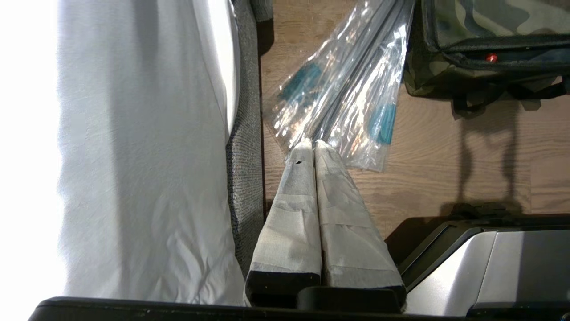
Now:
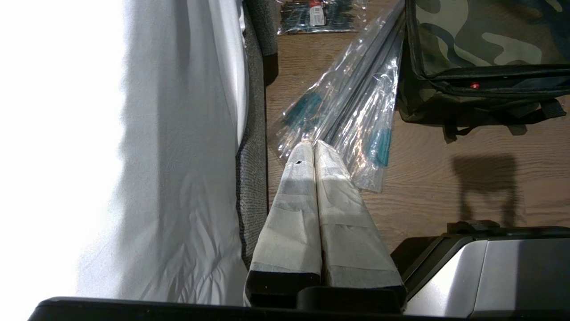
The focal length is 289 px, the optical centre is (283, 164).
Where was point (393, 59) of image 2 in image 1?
[402, 25]
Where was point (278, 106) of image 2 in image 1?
[274, 78]
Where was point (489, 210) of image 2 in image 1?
[493, 190]
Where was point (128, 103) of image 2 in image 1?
[65, 122]
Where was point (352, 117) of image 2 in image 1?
[355, 91]
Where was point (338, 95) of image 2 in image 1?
[339, 66]
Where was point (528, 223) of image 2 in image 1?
[533, 203]
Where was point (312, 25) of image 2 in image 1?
out of view
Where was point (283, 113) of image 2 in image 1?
[279, 87]
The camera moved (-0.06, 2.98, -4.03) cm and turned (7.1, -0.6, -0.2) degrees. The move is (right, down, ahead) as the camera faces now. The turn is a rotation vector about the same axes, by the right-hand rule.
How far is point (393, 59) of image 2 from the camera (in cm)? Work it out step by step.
Same point in image 1: (402, 25)
Lens distortion: small
With the camera's turn undone = (402, 25) rotated by (-7.1, 0.6, 0.2) degrees = (400, 67)
Parallax in y = 67 − 59 = 8 px, too small to triangulate
Estimated depth ≈ 61.2 cm
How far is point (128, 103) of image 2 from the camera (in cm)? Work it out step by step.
Same point in image 1: (65, 122)
Lens distortion: small
With the camera's turn undone = (65, 122) rotated by (-7.1, 0.6, 0.2) degrees = (72, 158)
Parallax in x = 72 − 128 = -56 px
Pixels from centre = 72 − 283 = -211 px
Depth = (focal length × move right − pixels from centre × move ahead) / parallax = (289 × (-0.06) − (-211) × (-4.03)) / (-56) = (-17.34 − 850.33) / (-56) = -867.67 / (-56) = 15.5 cm
